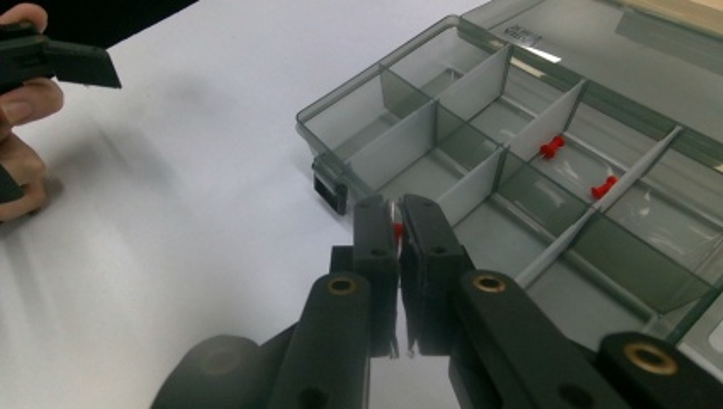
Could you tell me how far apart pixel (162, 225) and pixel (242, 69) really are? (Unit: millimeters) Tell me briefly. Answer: About 152 millimetres, straight-line.
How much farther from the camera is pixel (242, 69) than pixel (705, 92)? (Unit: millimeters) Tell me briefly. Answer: 92 millimetres.
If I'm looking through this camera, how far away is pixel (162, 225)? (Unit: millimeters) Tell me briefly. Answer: 244 millimetres from the camera.
